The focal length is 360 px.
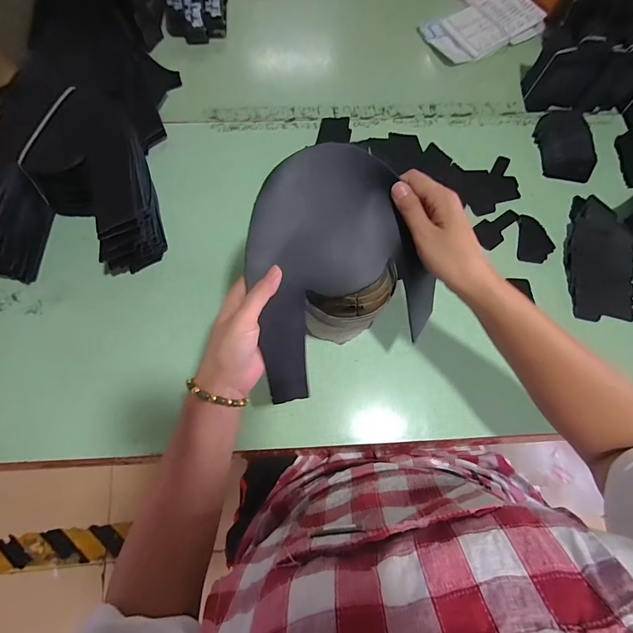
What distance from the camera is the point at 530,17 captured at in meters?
0.667

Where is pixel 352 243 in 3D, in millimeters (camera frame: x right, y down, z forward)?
(35, -72, 359)

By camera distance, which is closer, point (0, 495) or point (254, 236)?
point (254, 236)

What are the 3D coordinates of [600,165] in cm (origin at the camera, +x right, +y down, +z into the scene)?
(46.6, -24.8, 59.6)

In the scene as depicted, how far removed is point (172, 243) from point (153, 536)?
0.390 m

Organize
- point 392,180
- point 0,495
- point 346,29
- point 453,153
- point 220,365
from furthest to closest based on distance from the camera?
point 0,495
point 346,29
point 453,153
point 392,180
point 220,365

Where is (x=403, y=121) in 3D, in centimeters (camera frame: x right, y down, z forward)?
(14.9, -33.3, 62.1)

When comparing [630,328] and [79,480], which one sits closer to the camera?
[630,328]

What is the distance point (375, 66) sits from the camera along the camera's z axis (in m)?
0.655

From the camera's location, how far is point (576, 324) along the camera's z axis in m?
0.518

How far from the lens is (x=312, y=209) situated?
1.134 feet

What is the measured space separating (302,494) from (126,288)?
0.371 m

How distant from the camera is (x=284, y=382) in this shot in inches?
14.44

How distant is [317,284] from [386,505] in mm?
212

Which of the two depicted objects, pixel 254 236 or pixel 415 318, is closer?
pixel 254 236

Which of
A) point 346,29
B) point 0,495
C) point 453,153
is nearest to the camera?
point 453,153

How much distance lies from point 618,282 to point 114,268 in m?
0.720

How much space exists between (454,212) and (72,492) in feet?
4.475

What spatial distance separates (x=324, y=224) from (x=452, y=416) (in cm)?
30.7

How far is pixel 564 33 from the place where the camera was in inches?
22.14

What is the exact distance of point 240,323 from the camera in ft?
1.024

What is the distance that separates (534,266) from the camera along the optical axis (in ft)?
1.779

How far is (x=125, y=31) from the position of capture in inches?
22.85
